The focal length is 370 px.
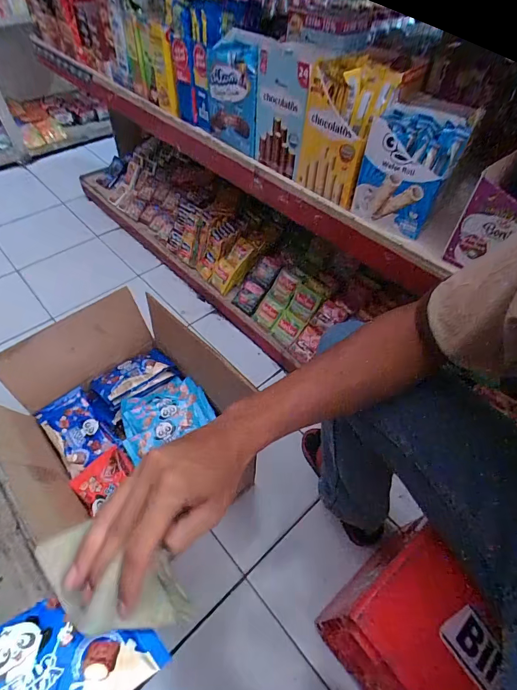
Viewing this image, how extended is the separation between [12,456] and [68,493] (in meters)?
0.102

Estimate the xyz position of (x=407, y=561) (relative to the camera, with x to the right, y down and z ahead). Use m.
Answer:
(0.193, 0.281, 0.474)

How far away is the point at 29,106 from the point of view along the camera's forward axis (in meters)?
1.742

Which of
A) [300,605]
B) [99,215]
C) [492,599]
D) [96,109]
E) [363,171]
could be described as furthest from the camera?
[96,109]

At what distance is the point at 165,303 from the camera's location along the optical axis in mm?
1153

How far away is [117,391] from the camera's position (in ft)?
2.334

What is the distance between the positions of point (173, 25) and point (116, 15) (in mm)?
182

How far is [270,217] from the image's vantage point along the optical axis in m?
1.099

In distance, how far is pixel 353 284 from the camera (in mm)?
909

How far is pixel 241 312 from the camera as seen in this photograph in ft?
3.346

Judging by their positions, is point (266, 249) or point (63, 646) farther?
point (266, 249)

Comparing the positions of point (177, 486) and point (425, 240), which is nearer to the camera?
point (177, 486)

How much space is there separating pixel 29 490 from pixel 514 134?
818mm

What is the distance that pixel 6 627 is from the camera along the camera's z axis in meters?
0.249

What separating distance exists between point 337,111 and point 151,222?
0.904 meters

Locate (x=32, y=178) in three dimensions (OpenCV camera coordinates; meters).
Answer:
(-1.018, -0.748, 1.644)

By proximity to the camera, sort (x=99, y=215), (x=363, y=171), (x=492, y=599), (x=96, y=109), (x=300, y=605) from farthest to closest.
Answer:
(x=96, y=109)
(x=99, y=215)
(x=300, y=605)
(x=363, y=171)
(x=492, y=599)

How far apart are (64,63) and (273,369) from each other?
1.042 metres

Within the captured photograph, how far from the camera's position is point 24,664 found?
235 millimetres

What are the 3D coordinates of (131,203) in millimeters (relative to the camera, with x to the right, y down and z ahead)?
(-450, -498, 1290)

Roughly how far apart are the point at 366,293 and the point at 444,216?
1.207ft

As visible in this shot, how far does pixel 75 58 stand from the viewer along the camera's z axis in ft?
3.317

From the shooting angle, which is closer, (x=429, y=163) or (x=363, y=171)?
(x=429, y=163)
